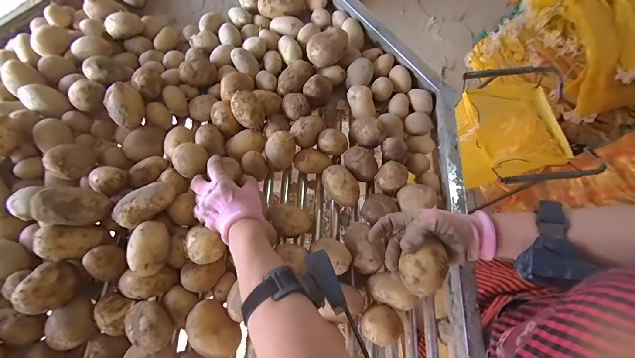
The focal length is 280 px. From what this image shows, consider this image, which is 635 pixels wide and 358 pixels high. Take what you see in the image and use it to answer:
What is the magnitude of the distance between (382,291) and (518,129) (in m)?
1.195

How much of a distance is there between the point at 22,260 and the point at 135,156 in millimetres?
216

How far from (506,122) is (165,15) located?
4.371 ft

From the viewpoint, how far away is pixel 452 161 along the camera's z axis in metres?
0.476

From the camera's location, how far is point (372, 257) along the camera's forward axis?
1.418ft

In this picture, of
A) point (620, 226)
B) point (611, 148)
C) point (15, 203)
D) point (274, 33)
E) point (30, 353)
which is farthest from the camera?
point (611, 148)

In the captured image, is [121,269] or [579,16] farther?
[579,16]

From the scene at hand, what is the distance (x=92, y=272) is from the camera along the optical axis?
405mm

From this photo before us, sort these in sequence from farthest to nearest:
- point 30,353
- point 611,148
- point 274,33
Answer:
point 611,148 > point 274,33 > point 30,353

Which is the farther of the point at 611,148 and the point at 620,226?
the point at 611,148

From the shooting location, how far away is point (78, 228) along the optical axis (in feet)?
1.366

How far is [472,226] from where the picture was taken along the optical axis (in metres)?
0.342

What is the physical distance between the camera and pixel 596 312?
207mm

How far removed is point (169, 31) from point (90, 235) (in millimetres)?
429

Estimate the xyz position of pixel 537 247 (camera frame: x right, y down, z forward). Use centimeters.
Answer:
(23.8, 7.4, 30.6)

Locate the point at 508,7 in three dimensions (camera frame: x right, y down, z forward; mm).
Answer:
(1026, -920, 1516)

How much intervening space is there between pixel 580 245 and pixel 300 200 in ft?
1.239

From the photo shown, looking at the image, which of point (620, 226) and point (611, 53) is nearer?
point (620, 226)

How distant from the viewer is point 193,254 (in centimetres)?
40.0

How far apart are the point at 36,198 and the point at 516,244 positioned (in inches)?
24.19

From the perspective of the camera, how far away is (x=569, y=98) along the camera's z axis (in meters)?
1.236

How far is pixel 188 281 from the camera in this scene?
1.360 ft

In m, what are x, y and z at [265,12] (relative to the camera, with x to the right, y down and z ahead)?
(-0.110, -0.352, 0.598)
